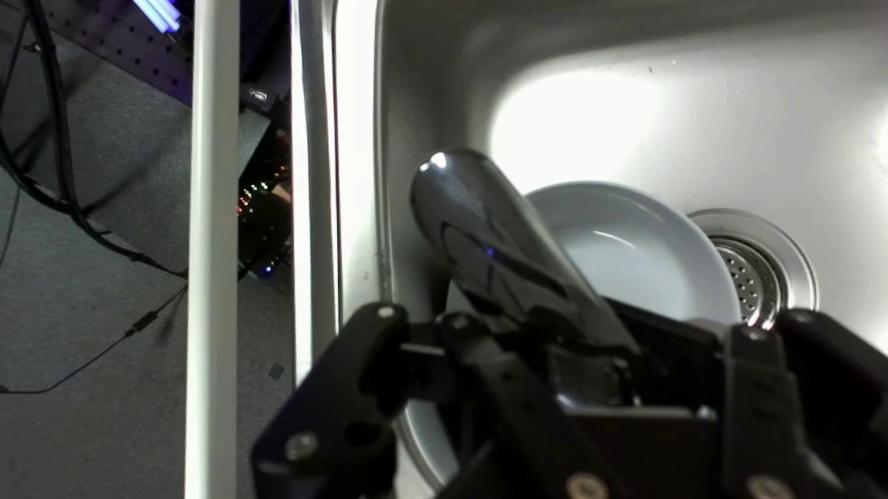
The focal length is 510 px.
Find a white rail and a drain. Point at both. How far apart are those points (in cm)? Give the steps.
White rail: pixel (214, 277), depth ≈ 22.2 cm
Drain: pixel (746, 271), depth ≈ 38.1 cm
Offset in the image plane ≈ 32.6 cm
Depth offset = 38.1 − 22.2 = 15.9 cm
Total distance = √(offset in the image plane² + depth offset²) = √(32.6² + 15.9²) = 36.3 cm
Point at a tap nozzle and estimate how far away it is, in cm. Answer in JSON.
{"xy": [486, 215], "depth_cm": 14.4}
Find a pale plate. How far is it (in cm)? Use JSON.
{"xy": [617, 242], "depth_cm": 37.7}
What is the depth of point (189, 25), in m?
0.488
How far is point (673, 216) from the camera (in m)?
0.328
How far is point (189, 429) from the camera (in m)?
0.210
